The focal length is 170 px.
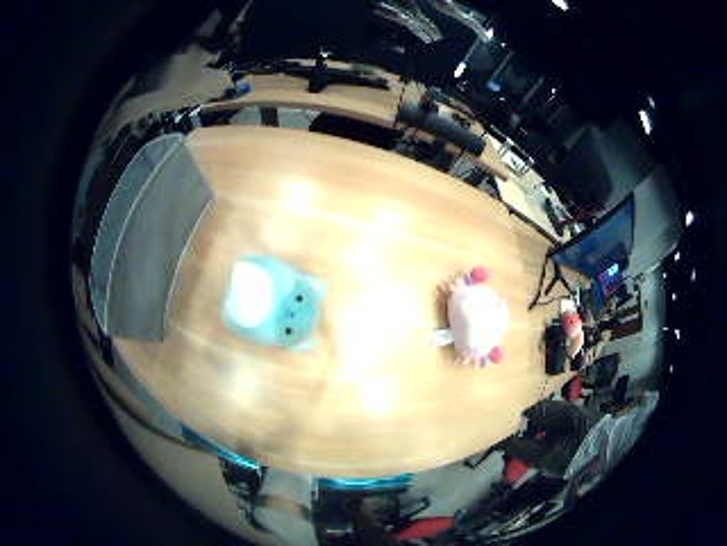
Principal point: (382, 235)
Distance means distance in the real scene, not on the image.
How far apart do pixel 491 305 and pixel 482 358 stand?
0.313 ft

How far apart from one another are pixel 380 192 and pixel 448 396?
0.440 m

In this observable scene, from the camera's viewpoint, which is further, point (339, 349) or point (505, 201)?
point (505, 201)

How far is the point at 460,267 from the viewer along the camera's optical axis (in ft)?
1.155

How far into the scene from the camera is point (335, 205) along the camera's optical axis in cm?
32.8

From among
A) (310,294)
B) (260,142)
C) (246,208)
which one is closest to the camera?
(310,294)

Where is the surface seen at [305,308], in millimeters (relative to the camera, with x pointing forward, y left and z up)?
(181, 84, -65)

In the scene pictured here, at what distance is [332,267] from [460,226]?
320 mm

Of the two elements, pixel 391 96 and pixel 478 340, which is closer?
pixel 478 340

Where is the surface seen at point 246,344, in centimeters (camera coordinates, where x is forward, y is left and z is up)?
(19.3, 19.9, -14.1)

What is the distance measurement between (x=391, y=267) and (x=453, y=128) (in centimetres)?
44.6

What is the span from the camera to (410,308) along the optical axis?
0.287m

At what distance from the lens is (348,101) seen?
1.341 feet

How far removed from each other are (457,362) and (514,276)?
30.2 cm

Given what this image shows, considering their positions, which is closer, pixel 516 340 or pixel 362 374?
pixel 362 374

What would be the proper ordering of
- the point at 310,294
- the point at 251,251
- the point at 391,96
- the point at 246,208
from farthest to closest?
1. the point at 391,96
2. the point at 246,208
3. the point at 251,251
4. the point at 310,294

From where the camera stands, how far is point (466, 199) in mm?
460

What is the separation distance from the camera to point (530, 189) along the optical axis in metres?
0.764

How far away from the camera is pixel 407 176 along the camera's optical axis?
0.424m

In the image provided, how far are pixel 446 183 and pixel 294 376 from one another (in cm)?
56.7

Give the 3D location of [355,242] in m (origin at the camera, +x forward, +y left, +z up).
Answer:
(0.309, 0.043, 0.015)

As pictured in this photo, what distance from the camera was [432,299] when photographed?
305 mm

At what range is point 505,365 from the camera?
0.931 ft
